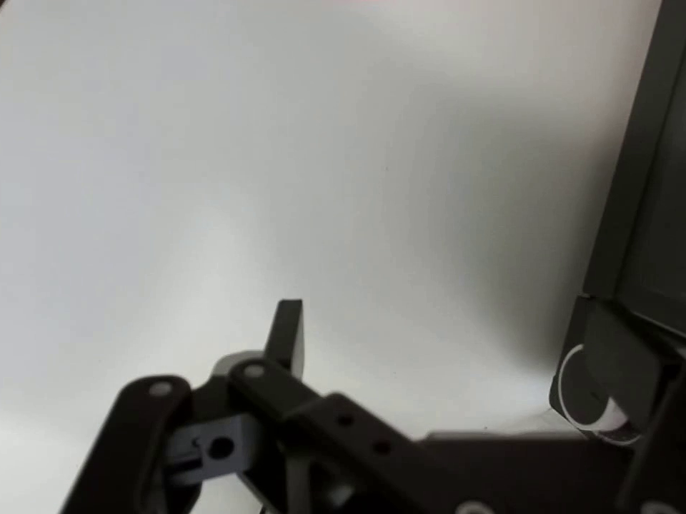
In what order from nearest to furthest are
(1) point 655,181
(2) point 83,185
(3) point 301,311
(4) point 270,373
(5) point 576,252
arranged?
(4) point 270,373, (3) point 301,311, (1) point 655,181, (2) point 83,185, (5) point 576,252

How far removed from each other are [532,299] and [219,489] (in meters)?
0.234

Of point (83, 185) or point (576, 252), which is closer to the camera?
point (83, 185)

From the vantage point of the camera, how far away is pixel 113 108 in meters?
0.287

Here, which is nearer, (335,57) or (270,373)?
(270,373)

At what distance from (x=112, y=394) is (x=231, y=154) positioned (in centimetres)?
16.5

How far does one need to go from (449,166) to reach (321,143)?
2.94 inches

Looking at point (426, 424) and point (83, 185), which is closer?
point (83, 185)

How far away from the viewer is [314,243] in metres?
0.309

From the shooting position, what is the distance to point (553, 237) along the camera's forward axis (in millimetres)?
316

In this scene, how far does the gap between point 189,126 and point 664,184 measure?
0.250 metres

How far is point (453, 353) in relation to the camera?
0.330 meters

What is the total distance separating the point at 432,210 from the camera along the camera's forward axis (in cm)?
30.9

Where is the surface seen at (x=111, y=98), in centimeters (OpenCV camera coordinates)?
(-12.5, -8.6, 28.6)

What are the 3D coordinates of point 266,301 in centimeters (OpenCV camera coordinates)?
(-4.6, 2.7, 31.5)

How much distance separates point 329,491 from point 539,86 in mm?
267

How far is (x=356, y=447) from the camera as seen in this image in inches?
3.33

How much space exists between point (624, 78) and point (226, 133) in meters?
0.228

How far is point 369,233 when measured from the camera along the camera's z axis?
31.0 centimetres

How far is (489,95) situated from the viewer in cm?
29.6

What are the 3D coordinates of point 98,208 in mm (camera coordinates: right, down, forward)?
(-138, -28, 298)

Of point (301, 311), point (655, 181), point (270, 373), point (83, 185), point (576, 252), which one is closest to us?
point (270, 373)

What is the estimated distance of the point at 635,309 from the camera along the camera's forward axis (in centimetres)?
26.5
